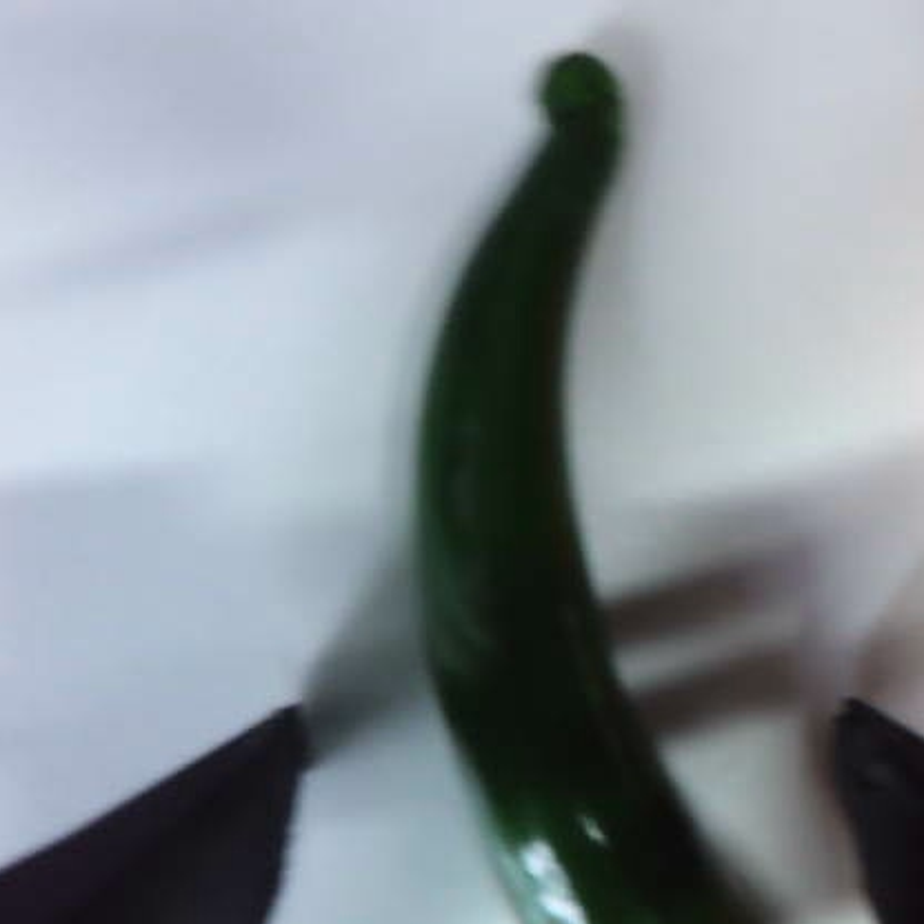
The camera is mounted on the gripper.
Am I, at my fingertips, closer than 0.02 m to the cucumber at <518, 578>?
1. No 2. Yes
1

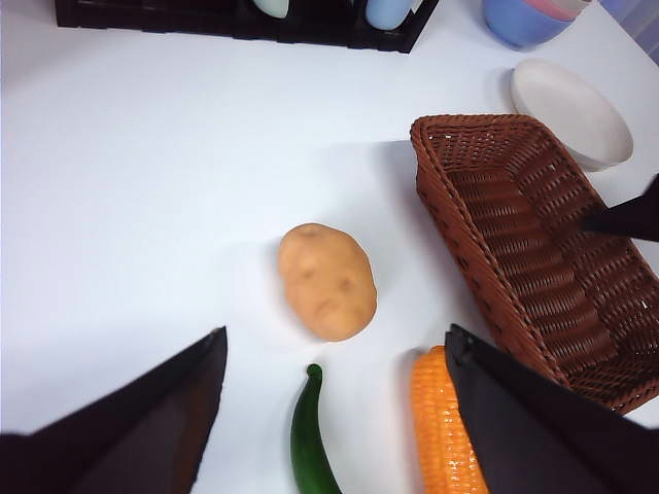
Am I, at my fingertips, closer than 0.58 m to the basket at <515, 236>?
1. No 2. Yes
2

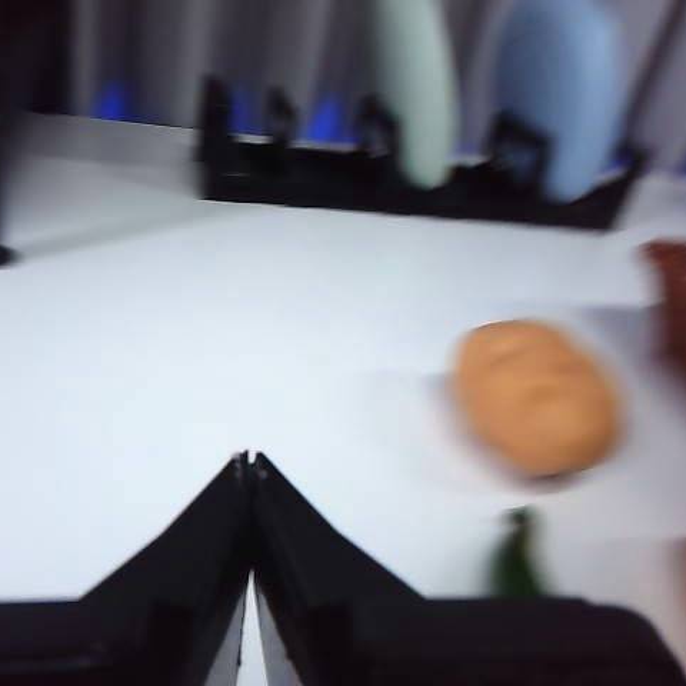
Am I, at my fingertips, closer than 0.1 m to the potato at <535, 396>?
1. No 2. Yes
1

